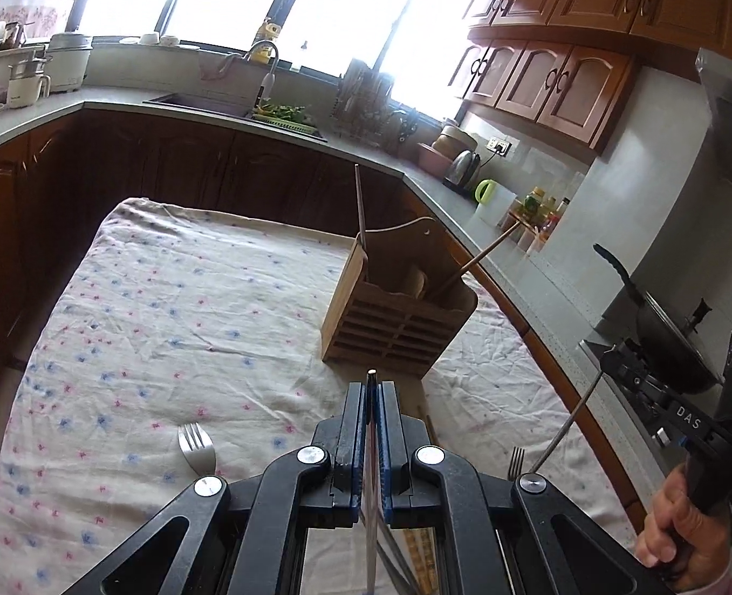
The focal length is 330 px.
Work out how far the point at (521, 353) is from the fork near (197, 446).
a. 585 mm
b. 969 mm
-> a.
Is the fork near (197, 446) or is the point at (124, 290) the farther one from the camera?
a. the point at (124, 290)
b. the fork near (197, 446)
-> a.
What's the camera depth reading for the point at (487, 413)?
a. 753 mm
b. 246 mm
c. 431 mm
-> c.
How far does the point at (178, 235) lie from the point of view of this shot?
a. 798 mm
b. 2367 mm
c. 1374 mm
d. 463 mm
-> d.
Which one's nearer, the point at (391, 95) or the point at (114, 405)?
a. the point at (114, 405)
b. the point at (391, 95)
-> a.
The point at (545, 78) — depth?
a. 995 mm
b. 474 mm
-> a.
